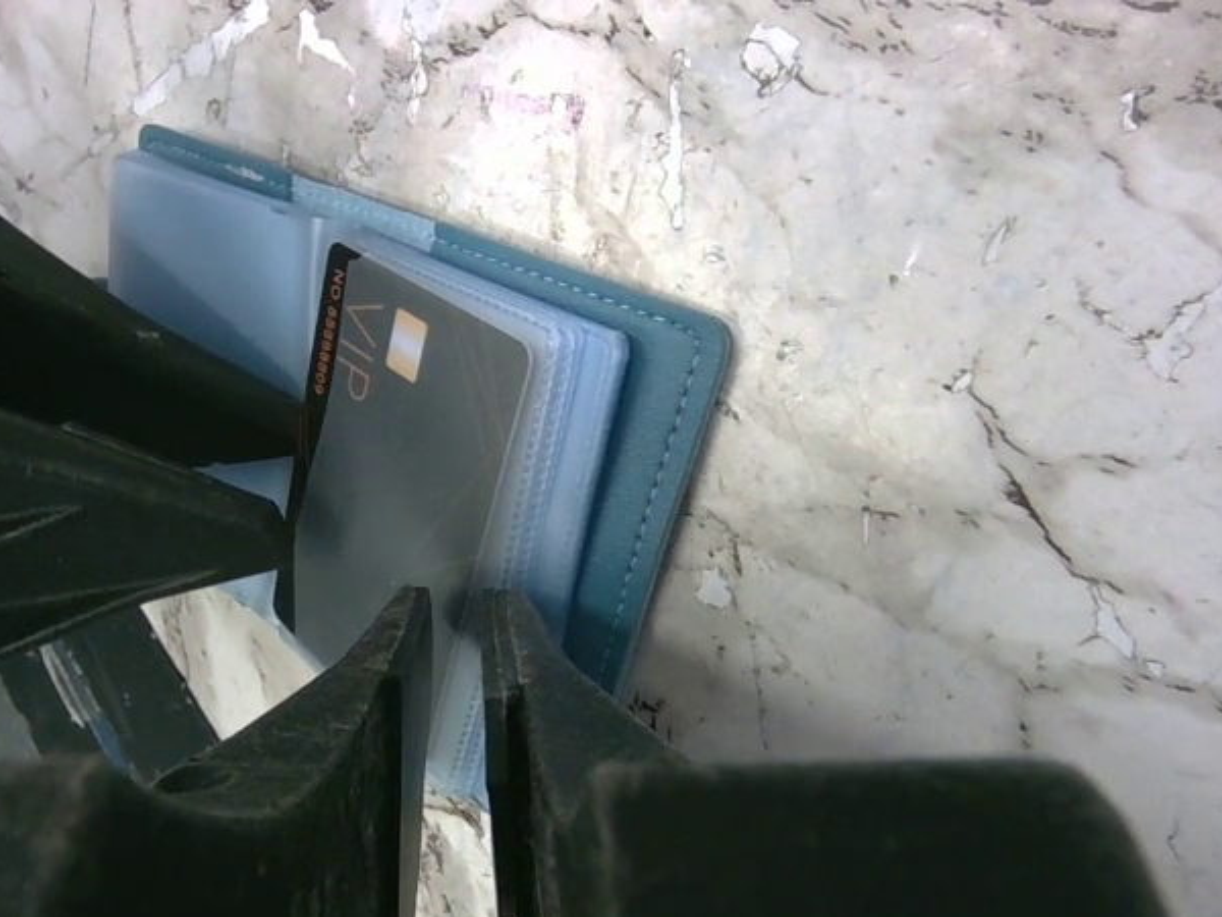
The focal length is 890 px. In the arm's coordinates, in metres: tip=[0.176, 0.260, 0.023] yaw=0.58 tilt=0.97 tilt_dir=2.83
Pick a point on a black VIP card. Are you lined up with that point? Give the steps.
Black VIP card: pixel (420, 375)
Going straight down, the gripper lands at: (480, 597)
Error right in the image ≈ -0.013 m
Error up in the image ≈ 0.038 m
Image right, in the arm's axes = (cos(yaw), sin(yaw)) = (cos(0.58), sin(0.58)) = (0.836, 0.548)
Image up, in the arm's axes = (-sin(yaw), cos(yaw)) = (-0.548, 0.836)
Move = error right × image right + error up × image up = -0.013 × (0.836, 0.548) + 0.038 × (-0.548, 0.836) = (-0.032, 0.025) m
Goal = tip + move = (0.176, 0.260) + (-0.032, 0.025) = (0.144, 0.285) m
Length of the move = √((-0.032)² + 0.025²) = 0.041 m
Lined up (within 0.02 m)? 0.041 ≥ 0.02, so no
